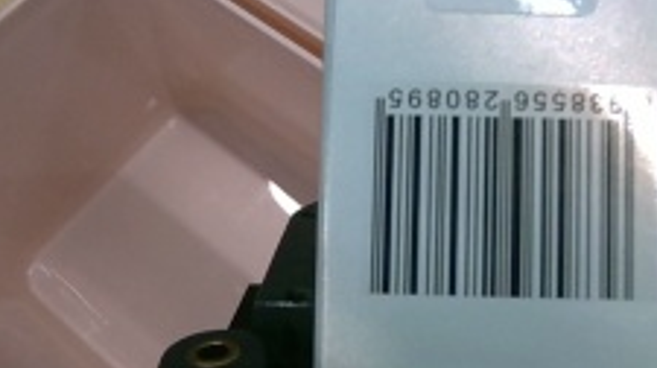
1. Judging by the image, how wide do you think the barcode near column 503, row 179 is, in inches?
1.1in, roughly.
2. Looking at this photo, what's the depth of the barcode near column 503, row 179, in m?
The barcode near column 503, row 179 sits about 0.069m away.
